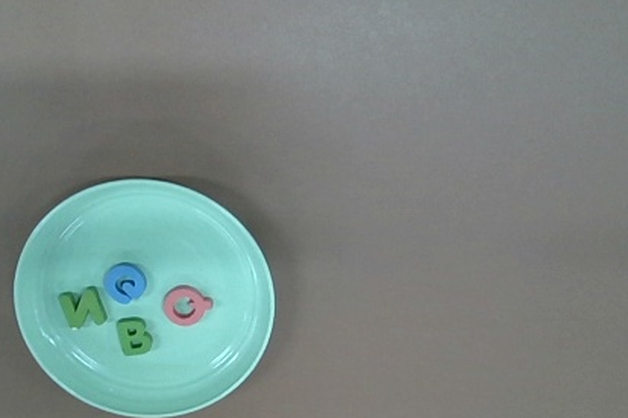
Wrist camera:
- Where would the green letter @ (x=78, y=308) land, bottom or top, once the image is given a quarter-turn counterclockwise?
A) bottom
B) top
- A
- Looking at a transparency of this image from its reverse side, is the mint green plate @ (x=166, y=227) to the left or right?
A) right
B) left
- A
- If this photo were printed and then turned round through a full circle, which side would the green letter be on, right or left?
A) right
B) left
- B
